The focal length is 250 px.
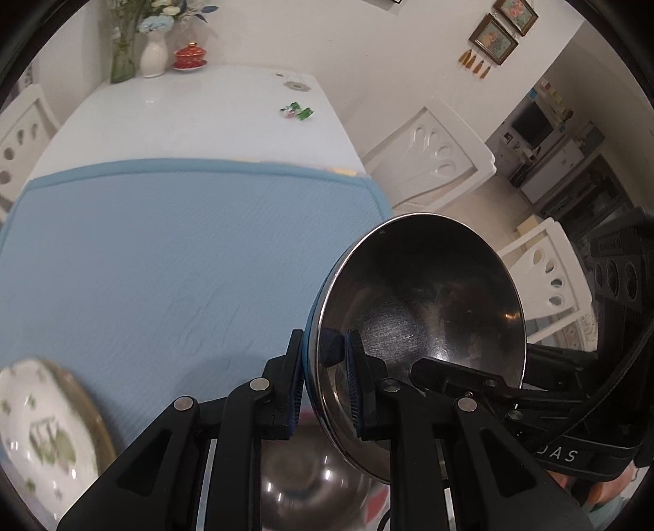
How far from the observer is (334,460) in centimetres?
20.6

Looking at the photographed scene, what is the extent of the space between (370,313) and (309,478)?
193 mm

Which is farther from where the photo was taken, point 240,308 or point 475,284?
point 240,308

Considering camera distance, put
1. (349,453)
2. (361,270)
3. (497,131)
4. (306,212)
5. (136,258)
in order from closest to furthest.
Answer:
(349,453), (361,270), (136,258), (306,212), (497,131)

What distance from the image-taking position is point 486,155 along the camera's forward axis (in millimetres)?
487

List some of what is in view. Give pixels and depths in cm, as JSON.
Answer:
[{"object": "blue mat", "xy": [164, 262], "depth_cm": 25.6}]

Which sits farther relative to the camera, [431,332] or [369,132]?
[369,132]

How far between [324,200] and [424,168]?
1.458 feet

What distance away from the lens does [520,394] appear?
0.286 feet

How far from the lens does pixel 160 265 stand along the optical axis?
0.828 ft

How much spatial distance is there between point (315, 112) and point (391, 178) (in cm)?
33.3

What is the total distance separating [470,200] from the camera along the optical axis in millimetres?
2335

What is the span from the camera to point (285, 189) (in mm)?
370

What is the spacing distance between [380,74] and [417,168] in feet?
1.579

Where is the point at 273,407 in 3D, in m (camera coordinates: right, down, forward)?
(-0.016, 0.043, 0.070)

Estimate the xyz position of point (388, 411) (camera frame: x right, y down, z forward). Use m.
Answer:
(0.020, 0.044, 0.070)

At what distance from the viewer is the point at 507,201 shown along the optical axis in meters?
2.944

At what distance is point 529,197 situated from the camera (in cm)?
326.6
